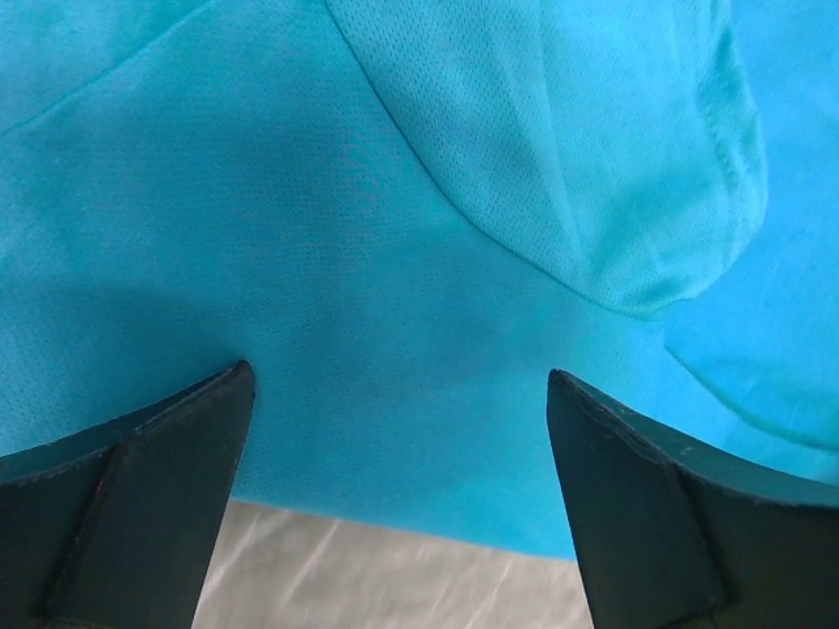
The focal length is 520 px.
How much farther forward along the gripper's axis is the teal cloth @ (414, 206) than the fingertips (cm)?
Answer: 4.2 cm
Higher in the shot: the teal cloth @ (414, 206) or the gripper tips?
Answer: the teal cloth @ (414, 206)
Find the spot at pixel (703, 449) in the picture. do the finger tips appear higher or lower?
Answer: higher
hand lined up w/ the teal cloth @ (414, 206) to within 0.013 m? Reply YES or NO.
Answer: NO
